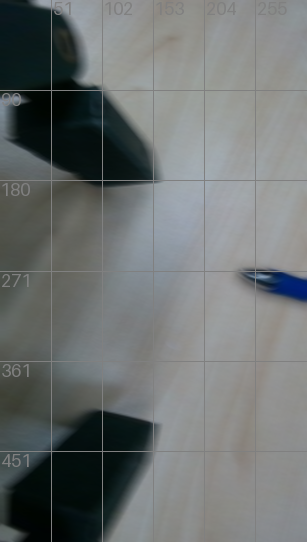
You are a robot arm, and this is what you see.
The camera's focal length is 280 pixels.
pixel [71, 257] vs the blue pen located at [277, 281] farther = blue pen located at [277, 281]
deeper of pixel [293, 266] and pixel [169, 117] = pixel [293, 266]
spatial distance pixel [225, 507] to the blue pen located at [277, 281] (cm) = 10.8
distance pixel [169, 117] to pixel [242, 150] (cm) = 4.0
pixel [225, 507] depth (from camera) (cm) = 12.9
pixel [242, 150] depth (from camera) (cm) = 13.4
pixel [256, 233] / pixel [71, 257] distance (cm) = 8.9
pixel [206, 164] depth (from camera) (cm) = 12.5
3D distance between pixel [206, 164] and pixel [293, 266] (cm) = 7.4
